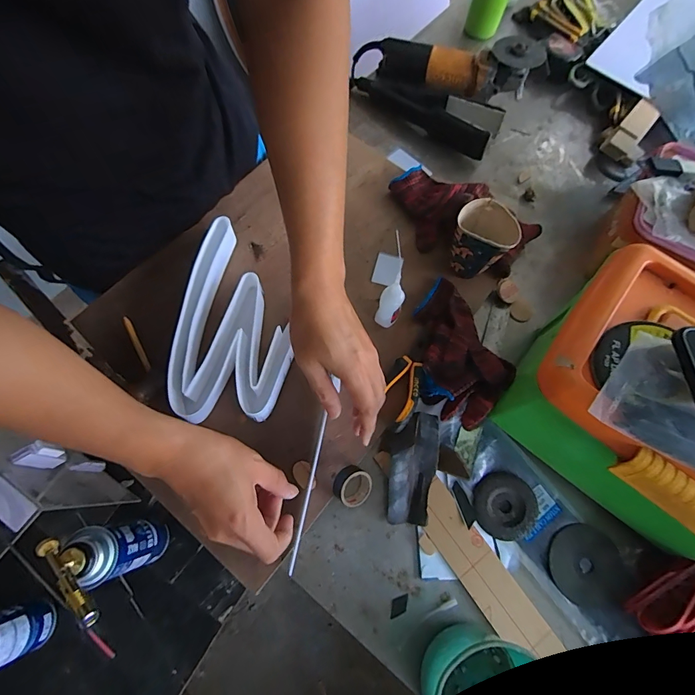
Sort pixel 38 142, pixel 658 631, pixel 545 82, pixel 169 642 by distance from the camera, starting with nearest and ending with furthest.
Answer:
pixel 38 142 < pixel 658 631 < pixel 169 642 < pixel 545 82

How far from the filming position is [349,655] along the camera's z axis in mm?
1014

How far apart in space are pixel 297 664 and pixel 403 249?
1.095m

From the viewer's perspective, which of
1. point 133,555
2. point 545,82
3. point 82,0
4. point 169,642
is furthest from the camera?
point 545,82

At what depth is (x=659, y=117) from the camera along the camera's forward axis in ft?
2.122

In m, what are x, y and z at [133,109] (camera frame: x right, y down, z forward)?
(-0.173, -0.192, 0.306)

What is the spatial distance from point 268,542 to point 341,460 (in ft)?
0.476

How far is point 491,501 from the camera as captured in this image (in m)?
0.469

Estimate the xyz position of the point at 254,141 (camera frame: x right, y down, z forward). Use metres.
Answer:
(-0.145, -0.322, 0.593)

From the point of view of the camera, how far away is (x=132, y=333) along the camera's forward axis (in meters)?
0.501

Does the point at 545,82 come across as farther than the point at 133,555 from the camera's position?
Yes

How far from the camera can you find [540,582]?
0.446 metres

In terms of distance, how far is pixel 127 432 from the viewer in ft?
1.035

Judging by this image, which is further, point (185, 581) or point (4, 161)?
point (185, 581)

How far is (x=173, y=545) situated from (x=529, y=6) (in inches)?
47.70

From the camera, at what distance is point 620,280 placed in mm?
374

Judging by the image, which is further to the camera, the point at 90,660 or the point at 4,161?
the point at 90,660

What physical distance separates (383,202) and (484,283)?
201 mm

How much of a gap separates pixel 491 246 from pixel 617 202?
0.299 meters

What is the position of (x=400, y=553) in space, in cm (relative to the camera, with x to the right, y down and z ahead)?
(6.3, 24.6, 45.3)

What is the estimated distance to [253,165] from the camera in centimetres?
60.3

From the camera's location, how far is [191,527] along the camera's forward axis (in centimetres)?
43.5

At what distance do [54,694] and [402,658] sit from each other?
19.54 inches
